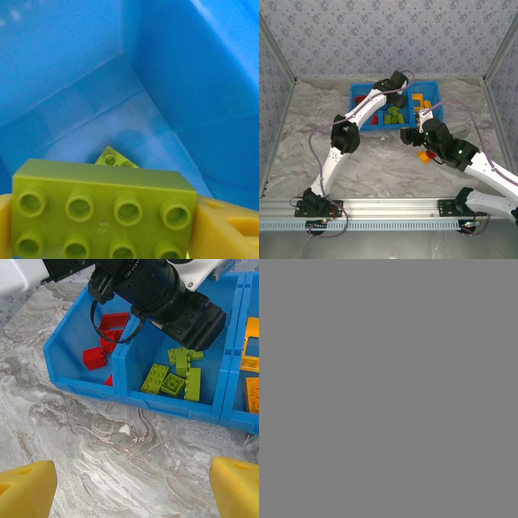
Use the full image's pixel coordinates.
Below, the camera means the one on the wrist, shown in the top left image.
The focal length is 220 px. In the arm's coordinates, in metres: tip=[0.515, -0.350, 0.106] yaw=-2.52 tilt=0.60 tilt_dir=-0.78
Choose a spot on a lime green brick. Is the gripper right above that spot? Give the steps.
Lime green brick: at (103, 207)
Where the gripper would land: (100, 206)
Offset right in the image ≈ 0.004 m
Offset up in the image ≈ 0.003 m
Image right, in the arm's axes = (cos(yaw), sin(yaw)) = (cos(-2.52), sin(-2.52)) = (-0.813, -0.582)
Image up, in the arm's axes = (-sin(yaw), cos(yaw)) = (0.582, -0.813)
Move = offset right · image right + offset up · image up = 0.004 · (-0.813, -0.582) + 0.003 · (0.582, -0.813) = (-0.002, -0.005) m
Goal = tip + move = (0.515, -0.350) + (-0.002, -0.005) = (0.513, -0.355) m
Distance to move = √((-0.002)² + (-0.005)²) = 0.005 m
Lined up (within 0.02 m)? 0.005 < 0.02, so yes
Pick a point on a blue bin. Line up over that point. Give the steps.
Blue bin: at (27, 70)
Where the gripper would land: (100, 206)
Offset right in the image ≈ -0.043 m
Offset up in the image ≈ 0.067 m
Image right, in the arm's axes = (cos(yaw), sin(yaw)) = (cos(-2.52), sin(-2.52)) = (-0.813, -0.582)
Image up, in the arm's axes = (-sin(yaw), cos(yaw)) = (0.582, -0.813)
Move = offset right · image right + offset up · image up = -0.043 · (-0.813, -0.582) + 0.067 · (0.582, -0.813) = (0.074, -0.029) m
Goal = tip + move = (0.515, -0.350) + (0.074, -0.029) = (0.589, -0.379) m
Distance to move = √(0.074² + (-0.029)²) = 0.079 m
Lined up before the move (within 0.02 m)? 0.079 ≥ 0.02, so no
